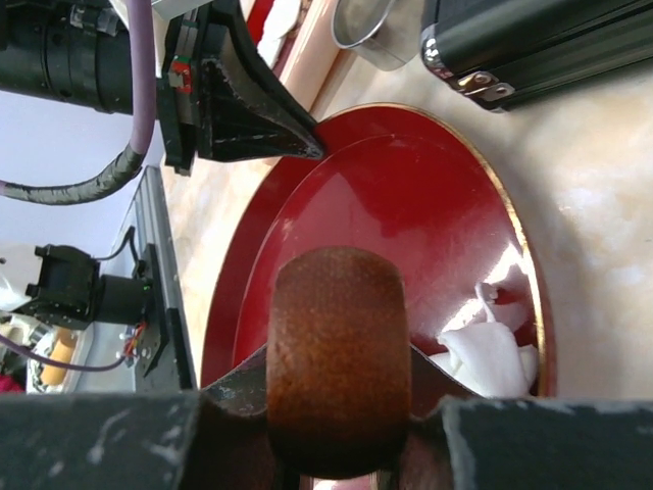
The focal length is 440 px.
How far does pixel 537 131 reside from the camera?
198mm

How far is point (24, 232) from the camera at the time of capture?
818 mm

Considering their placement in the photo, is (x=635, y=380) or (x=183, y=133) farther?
(x=183, y=133)

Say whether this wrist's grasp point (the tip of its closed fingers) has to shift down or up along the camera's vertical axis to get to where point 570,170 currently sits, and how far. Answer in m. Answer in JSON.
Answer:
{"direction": "up", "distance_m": 0.053}

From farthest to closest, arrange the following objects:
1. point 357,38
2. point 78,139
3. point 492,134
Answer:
1. point 78,139
2. point 357,38
3. point 492,134

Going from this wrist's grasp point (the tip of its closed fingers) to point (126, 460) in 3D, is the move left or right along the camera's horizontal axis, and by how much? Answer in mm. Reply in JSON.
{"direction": "left", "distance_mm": 20}

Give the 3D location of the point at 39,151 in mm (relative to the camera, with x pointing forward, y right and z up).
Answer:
(744, -466, 152)

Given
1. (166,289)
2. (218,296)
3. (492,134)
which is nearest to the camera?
(492,134)

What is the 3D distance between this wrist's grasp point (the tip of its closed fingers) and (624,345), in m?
0.103

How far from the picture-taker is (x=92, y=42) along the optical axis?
0.763ft

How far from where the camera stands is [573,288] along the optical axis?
17.0 centimetres

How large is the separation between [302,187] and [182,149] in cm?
10.1

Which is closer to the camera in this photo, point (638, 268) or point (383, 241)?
point (638, 268)

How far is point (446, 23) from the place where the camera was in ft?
0.550

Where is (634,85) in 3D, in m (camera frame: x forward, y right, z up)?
(0.167, 0.123, 0.064)

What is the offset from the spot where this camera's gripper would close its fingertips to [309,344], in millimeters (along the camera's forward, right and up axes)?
(-85, -9, 7)

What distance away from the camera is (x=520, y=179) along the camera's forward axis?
0.200m

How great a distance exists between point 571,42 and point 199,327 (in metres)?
0.423

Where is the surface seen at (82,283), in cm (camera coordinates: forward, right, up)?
(53.8, -28.8, -4.5)

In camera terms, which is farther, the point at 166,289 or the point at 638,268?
the point at 166,289

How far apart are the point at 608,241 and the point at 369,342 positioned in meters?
0.144

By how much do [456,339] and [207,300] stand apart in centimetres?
35.0

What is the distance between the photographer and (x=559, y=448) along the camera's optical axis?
0.030m

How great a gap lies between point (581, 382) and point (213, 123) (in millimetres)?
239

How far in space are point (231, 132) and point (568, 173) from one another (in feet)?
0.665

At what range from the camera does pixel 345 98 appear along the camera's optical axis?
0.338 m

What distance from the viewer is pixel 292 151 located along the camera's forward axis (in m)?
0.317
